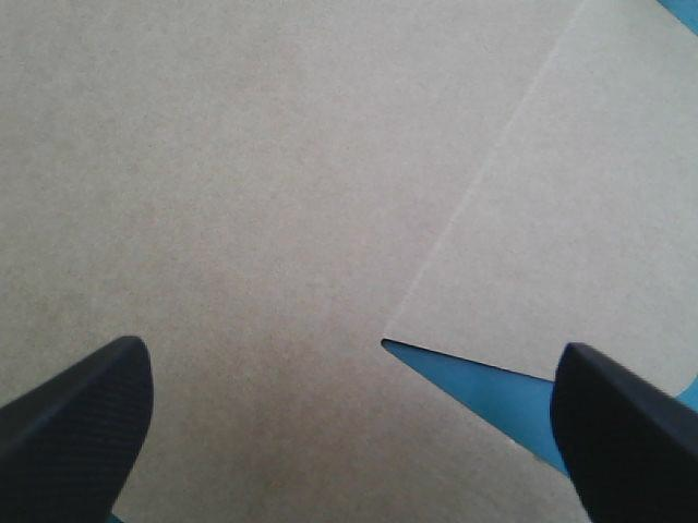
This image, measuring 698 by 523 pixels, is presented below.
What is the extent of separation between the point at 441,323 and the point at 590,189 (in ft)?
0.245

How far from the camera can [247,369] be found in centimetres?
19.4

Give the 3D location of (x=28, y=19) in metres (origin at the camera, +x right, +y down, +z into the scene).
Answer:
(-0.139, -0.095, 0.237)

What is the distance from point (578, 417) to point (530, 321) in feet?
0.270

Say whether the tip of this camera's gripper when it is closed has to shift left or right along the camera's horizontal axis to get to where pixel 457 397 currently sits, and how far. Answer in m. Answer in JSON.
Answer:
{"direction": "right", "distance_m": 0.037}

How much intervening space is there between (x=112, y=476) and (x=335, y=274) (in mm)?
108

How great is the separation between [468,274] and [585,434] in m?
0.092

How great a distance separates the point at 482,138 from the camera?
208mm

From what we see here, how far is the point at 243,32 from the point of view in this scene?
0.227 metres

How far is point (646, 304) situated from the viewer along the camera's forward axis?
189mm

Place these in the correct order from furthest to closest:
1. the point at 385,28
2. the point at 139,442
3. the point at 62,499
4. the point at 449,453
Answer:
the point at 385,28 > the point at 449,453 > the point at 139,442 > the point at 62,499

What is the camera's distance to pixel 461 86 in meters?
0.213

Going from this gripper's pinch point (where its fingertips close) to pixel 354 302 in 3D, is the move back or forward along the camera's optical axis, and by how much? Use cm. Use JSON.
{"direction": "forward", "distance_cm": 7.4}

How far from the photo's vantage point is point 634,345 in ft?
0.612

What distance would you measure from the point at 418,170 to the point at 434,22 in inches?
2.53

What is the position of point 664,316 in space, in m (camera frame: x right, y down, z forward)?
(0.109, 0.028, 0.188)

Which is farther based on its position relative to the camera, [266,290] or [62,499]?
[266,290]

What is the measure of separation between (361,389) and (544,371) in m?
0.063

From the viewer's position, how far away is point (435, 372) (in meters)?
0.189

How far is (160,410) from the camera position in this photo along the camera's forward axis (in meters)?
0.193

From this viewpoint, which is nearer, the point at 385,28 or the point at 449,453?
the point at 449,453

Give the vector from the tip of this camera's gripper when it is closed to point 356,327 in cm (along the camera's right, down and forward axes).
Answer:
(0.2, 0.1, 7.2)

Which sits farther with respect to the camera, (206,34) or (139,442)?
(206,34)

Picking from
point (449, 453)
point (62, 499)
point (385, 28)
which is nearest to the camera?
point (62, 499)

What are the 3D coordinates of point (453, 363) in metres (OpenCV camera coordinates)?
(0.037, 0.045, 0.190)

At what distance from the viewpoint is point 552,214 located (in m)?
0.199

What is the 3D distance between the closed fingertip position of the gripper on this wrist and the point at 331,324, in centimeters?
7.3
